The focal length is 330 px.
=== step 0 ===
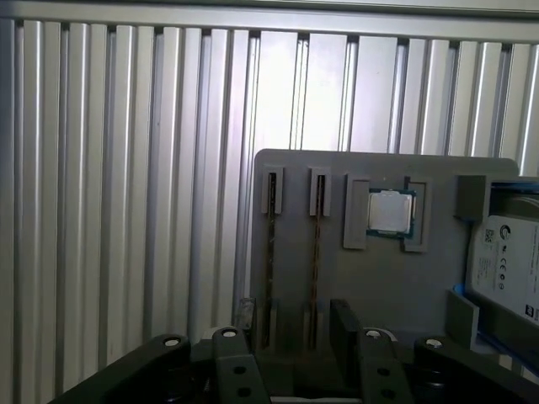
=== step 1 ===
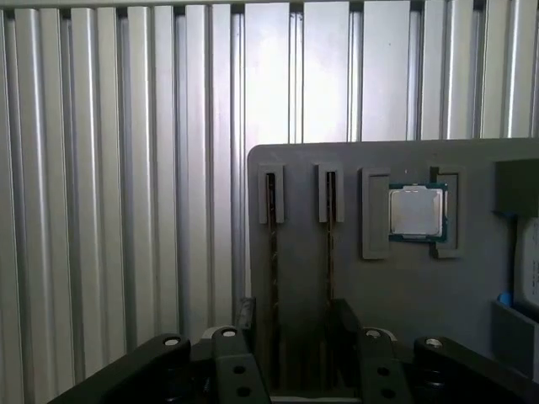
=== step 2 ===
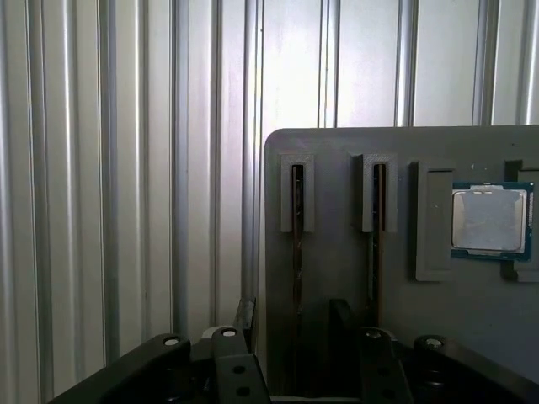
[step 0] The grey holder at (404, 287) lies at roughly 266 mm from the camera.
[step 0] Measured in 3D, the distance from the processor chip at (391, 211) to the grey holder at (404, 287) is 64 mm.
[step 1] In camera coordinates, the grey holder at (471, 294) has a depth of 218 mm.
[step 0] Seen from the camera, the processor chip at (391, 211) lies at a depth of 254 mm.
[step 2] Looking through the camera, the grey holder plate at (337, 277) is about 170 mm away.
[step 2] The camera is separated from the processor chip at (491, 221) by 155 mm.
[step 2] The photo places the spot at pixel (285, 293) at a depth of 173 mm.
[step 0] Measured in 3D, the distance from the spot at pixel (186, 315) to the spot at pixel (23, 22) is 281 mm.
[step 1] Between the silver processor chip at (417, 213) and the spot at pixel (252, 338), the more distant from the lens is the silver processor chip at (417, 213).
